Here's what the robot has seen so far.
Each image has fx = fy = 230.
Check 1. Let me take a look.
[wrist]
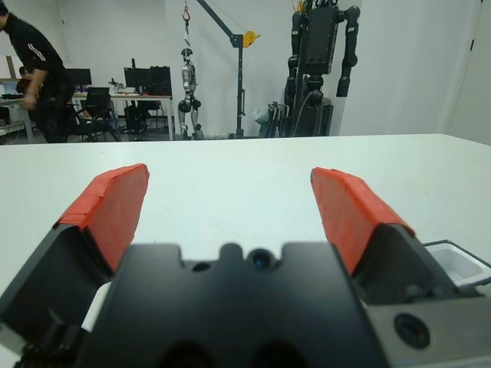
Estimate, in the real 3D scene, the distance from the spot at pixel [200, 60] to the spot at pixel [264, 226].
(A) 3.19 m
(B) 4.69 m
A

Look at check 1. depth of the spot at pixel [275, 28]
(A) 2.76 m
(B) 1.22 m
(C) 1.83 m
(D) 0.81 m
A

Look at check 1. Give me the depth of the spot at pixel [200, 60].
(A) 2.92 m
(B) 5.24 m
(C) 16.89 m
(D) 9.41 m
A

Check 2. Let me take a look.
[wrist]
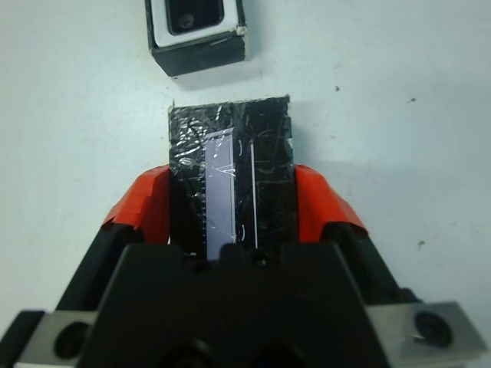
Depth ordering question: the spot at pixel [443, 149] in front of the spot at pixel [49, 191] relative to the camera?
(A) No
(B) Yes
B

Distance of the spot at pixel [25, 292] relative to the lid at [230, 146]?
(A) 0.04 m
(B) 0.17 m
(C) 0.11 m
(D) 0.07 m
B

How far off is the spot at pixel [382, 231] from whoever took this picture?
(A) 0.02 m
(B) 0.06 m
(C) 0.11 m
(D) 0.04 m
C

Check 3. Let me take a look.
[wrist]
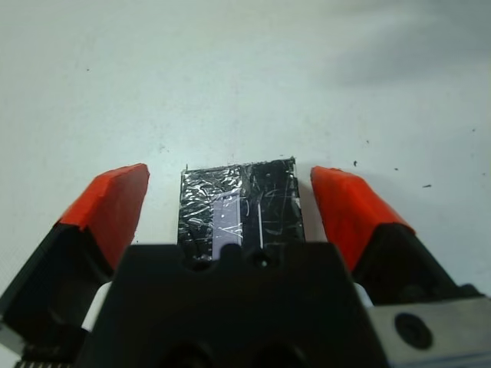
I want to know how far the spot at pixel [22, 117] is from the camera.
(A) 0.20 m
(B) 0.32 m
A

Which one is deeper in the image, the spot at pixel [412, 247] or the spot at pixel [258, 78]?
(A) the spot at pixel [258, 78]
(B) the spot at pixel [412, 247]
A

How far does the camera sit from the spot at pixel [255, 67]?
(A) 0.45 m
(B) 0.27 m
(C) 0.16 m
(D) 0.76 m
C

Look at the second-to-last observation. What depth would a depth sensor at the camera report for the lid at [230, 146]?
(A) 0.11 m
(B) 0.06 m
A

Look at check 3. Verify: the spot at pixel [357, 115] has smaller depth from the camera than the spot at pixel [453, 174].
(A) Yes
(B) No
B

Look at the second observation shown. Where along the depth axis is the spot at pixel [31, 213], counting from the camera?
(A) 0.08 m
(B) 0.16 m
B

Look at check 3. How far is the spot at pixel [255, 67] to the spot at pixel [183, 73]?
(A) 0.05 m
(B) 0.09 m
A

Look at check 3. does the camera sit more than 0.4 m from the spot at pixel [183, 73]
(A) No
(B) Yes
A

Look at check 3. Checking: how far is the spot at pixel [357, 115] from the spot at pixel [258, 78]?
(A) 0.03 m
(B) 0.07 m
B

